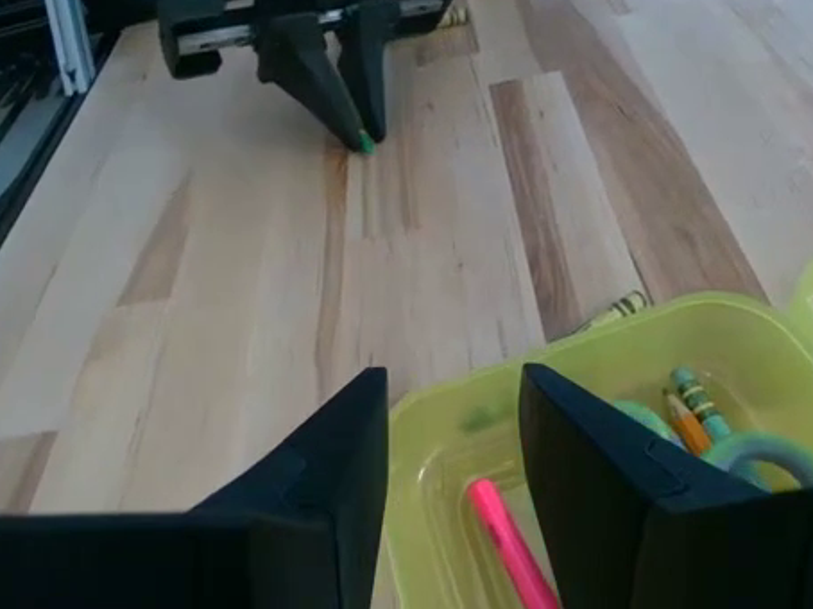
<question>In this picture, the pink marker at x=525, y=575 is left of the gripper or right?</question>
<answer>Easy: right.</answer>
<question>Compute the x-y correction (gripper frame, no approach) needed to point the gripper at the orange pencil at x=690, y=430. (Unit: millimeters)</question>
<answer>You'd move 87 mm to the right and 56 mm down.</answer>
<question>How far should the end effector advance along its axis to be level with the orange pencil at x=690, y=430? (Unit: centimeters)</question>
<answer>Approx. 6.7 cm.</answer>
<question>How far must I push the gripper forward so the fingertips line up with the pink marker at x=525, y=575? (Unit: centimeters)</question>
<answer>Approx. 3.7 cm.</answer>
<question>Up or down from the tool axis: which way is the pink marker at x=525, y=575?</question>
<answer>For pointing at the pink marker at x=525, y=575, the required vertical shift in the gripper's own frame is down.</answer>
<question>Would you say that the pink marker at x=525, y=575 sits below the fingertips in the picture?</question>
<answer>Yes.</answer>
